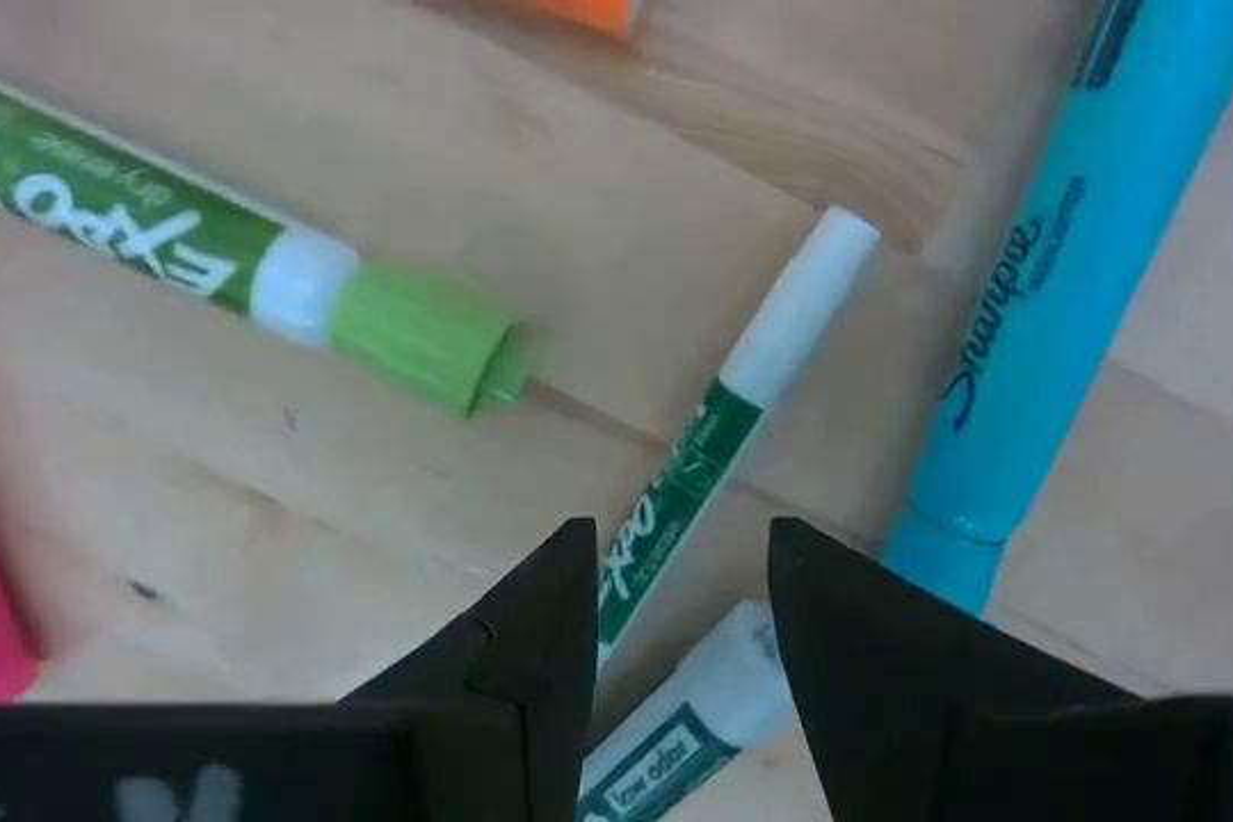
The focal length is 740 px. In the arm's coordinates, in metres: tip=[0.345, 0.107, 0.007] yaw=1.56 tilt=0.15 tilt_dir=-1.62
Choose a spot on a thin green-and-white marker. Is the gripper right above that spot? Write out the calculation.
Thin green-and-white marker: at (706, 464)
Where the gripper would land: (687, 510)
Gap right in the image ≈ 0.003 m
Gap up in the image ≈ 0.009 m
Image right, in the arm's axes = (cos(yaw), sin(yaw)) = (cos(1.56), sin(1.56)) = (0.011, 1.000)
Image up, in the arm's axes = (-sin(yaw), cos(yaw)) = (-1.000, 0.011)
Move = gap right × image right + gap up × image up = 0.003 × (0.011, 1.000) + 0.009 × (-1.000, 0.011) = (-0.009, 0.003) m
Target = tip + move = (0.345, 0.107) + (-0.009, 0.003) = (0.336, 0.110) m
Length of the move = √((-0.009)² + 0.003²) = 0.009 m
Lined up (within 0.02 m)? 0.009 < 0.02, so yes
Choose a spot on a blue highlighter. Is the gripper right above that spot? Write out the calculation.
Blue highlighter: at (1069, 297)
Where the gripper would land: (687, 510)
Gap right in the image ≈ 0.048 m
Gap up in the image ≈ 0.038 m
Image right, in the arm's axes = (cos(yaw), sin(yaw)) = (cos(1.56), sin(1.56)) = (0.011, 1.000)
Image up, in the arm's axes = (-sin(yaw), cos(yaw)) = (-1.000, 0.011)
Move = gap right × image right + gap up × image up = 0.048 × (0.011, 1.000) + 0.038 × (-1.000, 0.011) = (-0.037, 0.048) m
Target = tip + move = (0.345, 0.107) + (-0.037, 0.048) = (0.308, 0.155) m
Length of the move = √((-0.037)² + 0.048²) = 0.061 m
Lined up (within 0.02 m)? 0.061 ≥ 0.02, so no
